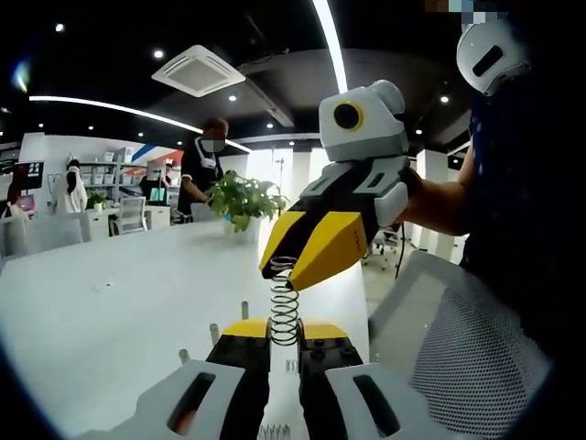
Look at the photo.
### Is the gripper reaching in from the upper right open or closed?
Nearly closed, pinching something

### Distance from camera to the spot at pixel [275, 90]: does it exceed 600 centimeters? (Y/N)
N.

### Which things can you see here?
Two grippers, a spring, a white table, plants, chairs, shelves, people

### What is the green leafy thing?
A potted plant

